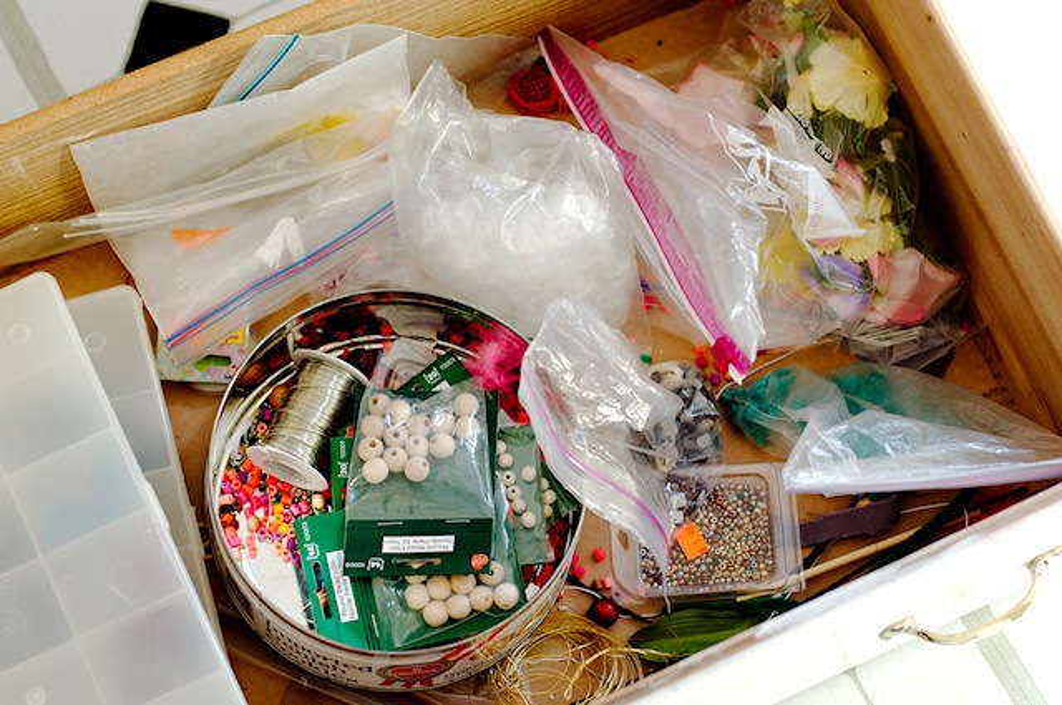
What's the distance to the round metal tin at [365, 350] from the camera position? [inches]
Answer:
29.9 inches
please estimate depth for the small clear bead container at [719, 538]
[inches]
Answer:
29.9 inches
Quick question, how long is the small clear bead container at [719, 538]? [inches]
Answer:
3.8 inches
